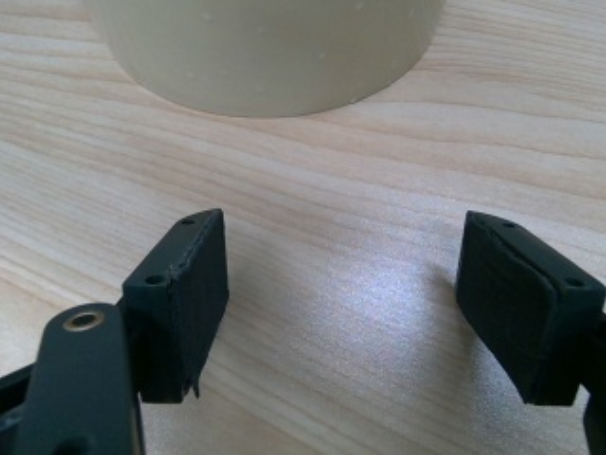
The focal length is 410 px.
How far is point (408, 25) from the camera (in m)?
0.126
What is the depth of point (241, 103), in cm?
13.0
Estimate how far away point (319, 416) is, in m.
0.092
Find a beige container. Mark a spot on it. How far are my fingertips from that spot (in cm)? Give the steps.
Where the fingertips would meet: at (342, 251), depth: about 11.2 cm
Beige container: at (239, 57), depth: about 11.5 cm
Forward = object depth - fingertip depth = 11.5 - 11.2 = 0.3 cm
Right of the fingertips: about -2.8 cm
Down from the fingertips: about -5.4 cm
Distance = sqrt(forward^2 + right^2 + down^2) = sqrt(0.3^2 + (-2.8)^2 + (-5.4)^2) = 6.1 cm
